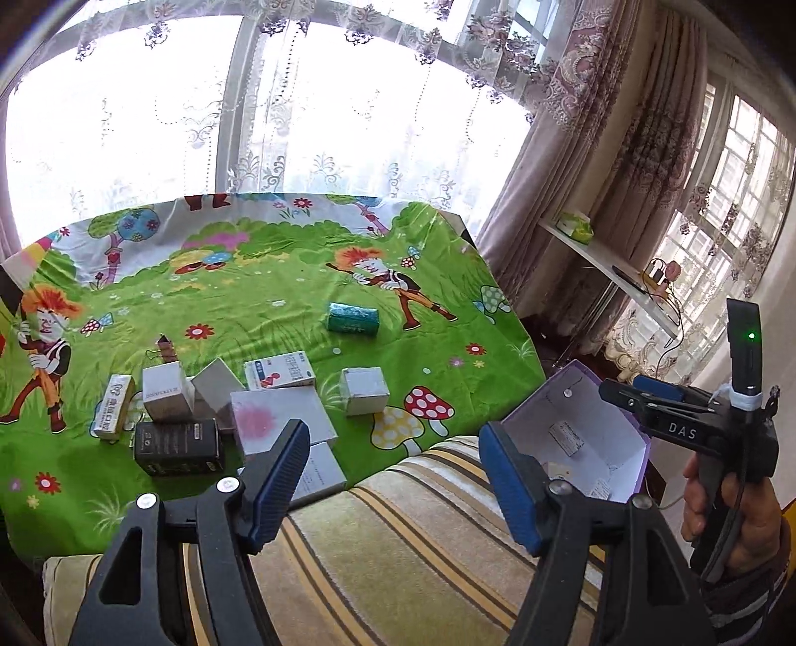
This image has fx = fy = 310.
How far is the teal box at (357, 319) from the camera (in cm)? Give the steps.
Actual size ≈ 7.0 cm
Edges: (328, 316), (379, 322)
Apparent size = √((379 − 328)² + (322 − 316)²) = 51 px
Depth = focal length × actual size ÷ apparent size = 310 × 7.0 ÷ 51 = 42.5 cm
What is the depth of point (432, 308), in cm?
52.0
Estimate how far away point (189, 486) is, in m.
0.21
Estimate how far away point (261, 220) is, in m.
0.58
